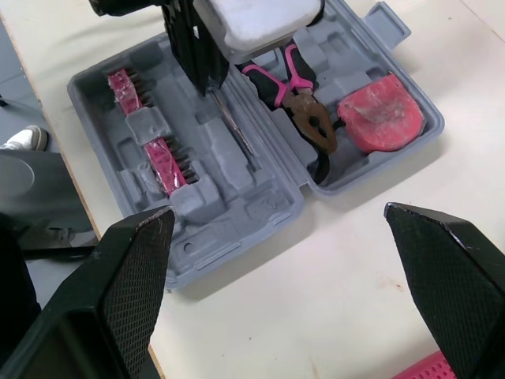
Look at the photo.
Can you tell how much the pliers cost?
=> No, the photo gives no way to tell their price.
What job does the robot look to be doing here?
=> It seems to be packing or unpacking items in an open grey tool case.
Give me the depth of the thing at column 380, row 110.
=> 237 mm from the camera.
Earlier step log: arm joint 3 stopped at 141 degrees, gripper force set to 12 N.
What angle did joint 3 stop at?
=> 141 degrees
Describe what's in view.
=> An open grey plastic tool case sits on a pale tabletop, holding pliers with pink and black handles, pink-wrapped strips of bits and a rounded red item, with dark gripper parts around the edges and someone's shoe visible off to the left.
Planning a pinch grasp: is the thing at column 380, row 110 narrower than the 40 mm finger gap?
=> no
